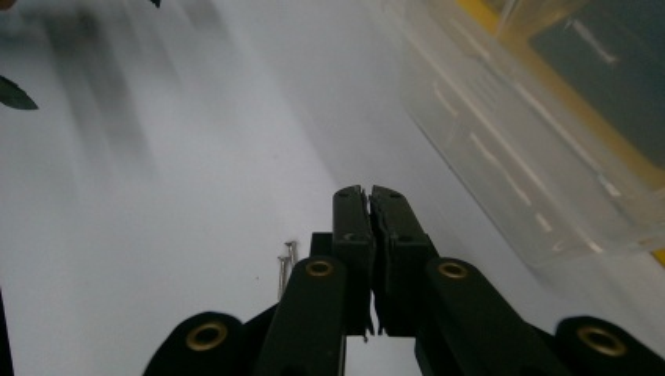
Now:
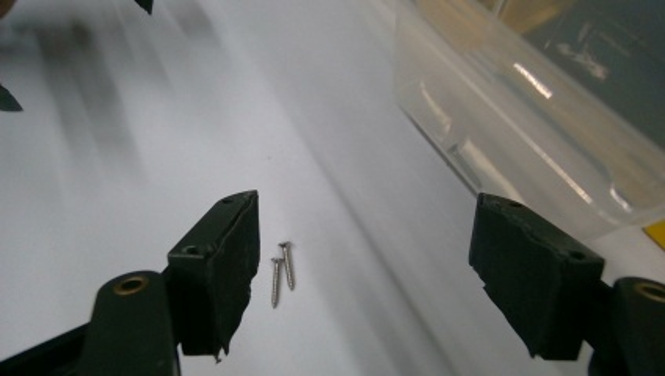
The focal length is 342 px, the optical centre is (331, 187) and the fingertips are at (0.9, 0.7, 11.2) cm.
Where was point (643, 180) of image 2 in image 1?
[639, 193]
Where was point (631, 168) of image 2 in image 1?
[627, 179]
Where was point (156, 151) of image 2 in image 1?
[166, 147]
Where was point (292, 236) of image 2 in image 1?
[298, 236]
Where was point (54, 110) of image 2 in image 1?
[65, 102]
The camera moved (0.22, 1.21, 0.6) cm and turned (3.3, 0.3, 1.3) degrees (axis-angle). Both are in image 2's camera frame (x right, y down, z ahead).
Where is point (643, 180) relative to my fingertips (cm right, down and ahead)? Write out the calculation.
In image 1: (639, 193)
Lens distortion: small
With the camera's turn undone = (639, 193) rotated by (-3.3, -0.3, -1.3) degrees = (637, 206)
Parallax in y = 206 - 180 = 26 px
Pixels from centre = 206 - 187 = 19 px
Depth = (focal length * move down - pixels from centre * move ahead) / parallax = (342 * 1.21 - 19 * 0.6) / 26 = (413.82 - 11.4) / 26 = 402.42 / 26 = 15.5 cm
Right of the camera ~ 14.3 cm
Down from the camera ~ -0.3 cm
From the fingertips = (right, down, depth) - fingertips = (14.3, -0.3, 15.5) - (0.9, 0.7, 11.2) = (13.4, -1.0, 4.3) cm
Is that point where the fingertips would close? no
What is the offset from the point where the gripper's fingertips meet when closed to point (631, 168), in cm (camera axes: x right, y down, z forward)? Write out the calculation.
In image 1: (627, 179)
Lens distortion: small
With the camera's turn undone = (627, 179) rotated by (-3.3, -0.3, -1.3) degrees = (624, 192)
Parallax in y = 192 - 168 = 24 px
Pixels from centre = 192 - 187 = 5 px
Depth = (focal length * move down - pixels from centre * move ahead) / parallax = (342 * 1.21 - 5 * 0.6) / 24 = (413.82 - 3) / 24 = 410.82 / 24 = 17.1 cm
Right of the camera = (x - centre x) * depth / focal length = (631 - 331) * 17.1 / 342 = 15.0 cm
Down from the camera = (y - centre y) * depth / focal length = (168 - 187) * 17.1 / 342 = -1.0 cm
From the fingertips = (right, down, depth) - fingertips = (15.0, -1.0, 17.1) - (0.9, 0.7, 11.2) = (14.1, -1.7, 5.9) cm
Is that point where the fingertips would close? no
